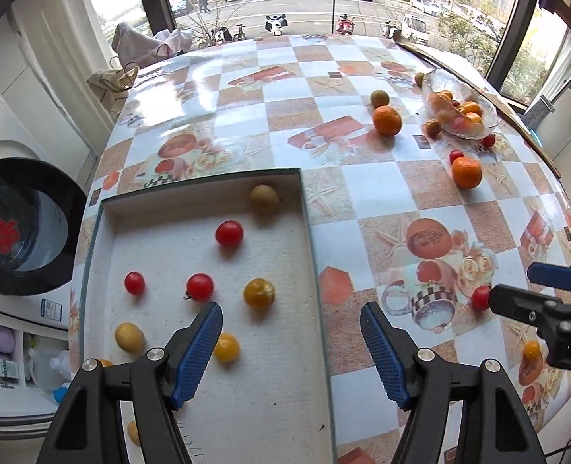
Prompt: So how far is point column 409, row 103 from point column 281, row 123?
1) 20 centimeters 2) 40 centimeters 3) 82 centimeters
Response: 1

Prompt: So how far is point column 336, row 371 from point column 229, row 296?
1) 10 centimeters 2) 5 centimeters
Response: 1

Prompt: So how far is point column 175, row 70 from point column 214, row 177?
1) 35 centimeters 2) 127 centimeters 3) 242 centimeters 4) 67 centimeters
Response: 1

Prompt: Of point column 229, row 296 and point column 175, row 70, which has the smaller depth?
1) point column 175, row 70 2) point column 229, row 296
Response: 2

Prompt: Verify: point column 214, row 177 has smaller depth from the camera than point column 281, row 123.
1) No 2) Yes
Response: 2

